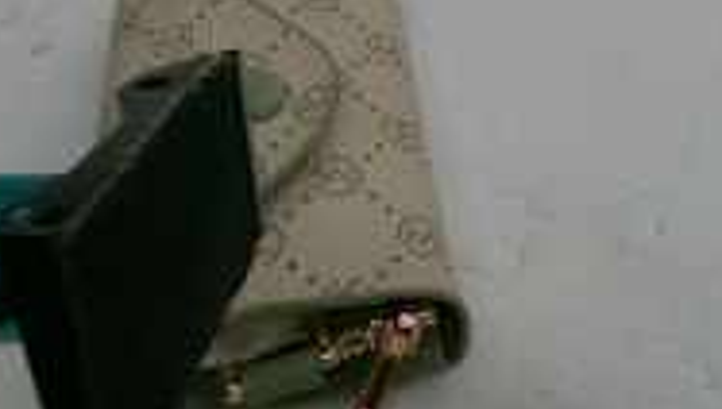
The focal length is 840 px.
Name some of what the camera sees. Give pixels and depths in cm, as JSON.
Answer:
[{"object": "beige patterned key pouch", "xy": [291, 144], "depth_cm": 14.6}]

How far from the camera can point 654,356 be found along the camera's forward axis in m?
0.150

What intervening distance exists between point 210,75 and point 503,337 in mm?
83

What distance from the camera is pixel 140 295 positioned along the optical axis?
0.081m

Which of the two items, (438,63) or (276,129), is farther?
(438,63)

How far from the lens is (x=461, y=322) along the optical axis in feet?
0.474

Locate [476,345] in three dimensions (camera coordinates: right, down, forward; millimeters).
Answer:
(22, 26, 155)

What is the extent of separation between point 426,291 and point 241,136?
4.8 cm

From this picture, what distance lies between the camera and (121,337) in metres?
0.077

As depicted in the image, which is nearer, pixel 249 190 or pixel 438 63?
pixel 249 190

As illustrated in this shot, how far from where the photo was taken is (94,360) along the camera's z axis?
74 mm

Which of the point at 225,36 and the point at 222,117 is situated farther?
the point at 225,36

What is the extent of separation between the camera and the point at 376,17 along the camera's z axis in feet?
0.595

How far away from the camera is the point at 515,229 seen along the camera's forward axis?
0.170m

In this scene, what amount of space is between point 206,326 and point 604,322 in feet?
0.287

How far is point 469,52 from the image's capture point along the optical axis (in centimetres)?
20.2

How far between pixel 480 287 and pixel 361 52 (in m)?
0.053

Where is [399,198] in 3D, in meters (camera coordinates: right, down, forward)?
(0.007, -0.001, 0.149)
